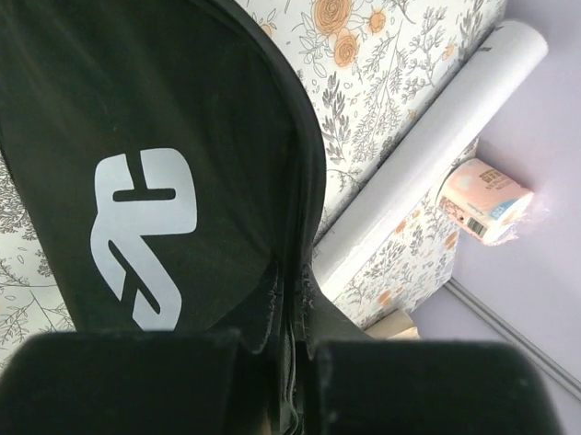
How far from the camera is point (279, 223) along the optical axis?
0.14 metres

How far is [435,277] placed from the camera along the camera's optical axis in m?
0.91

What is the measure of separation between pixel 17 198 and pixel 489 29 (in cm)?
51.1

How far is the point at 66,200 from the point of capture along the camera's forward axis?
0.21m

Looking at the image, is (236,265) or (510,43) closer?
(236,265)

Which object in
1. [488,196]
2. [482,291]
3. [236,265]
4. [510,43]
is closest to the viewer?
[236,265]

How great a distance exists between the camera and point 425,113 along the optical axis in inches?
17.31

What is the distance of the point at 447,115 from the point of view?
42.0 cm

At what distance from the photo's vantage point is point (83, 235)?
20.7 cm

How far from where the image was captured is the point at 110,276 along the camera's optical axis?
0.20 m

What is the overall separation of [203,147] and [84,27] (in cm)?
9.0

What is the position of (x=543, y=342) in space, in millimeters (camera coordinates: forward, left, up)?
(832, -599, -296)

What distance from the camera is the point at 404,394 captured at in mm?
30

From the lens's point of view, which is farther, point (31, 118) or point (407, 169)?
point (407, 169)

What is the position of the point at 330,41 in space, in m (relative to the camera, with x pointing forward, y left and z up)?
(0.309, -0.034, 0.152)

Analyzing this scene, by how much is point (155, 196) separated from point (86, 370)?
162mm

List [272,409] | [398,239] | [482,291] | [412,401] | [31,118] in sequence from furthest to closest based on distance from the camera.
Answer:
[482,291], [398,239], [31,118], [272,409], [412,401]

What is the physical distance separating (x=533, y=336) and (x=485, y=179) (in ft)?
1.74

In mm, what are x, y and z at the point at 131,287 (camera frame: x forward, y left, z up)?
(202, 90, -39)

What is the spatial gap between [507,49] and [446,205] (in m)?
0.28

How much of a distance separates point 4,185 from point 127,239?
107mm

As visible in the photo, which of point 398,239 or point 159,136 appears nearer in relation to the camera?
point 159,136

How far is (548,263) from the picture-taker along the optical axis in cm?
64.7
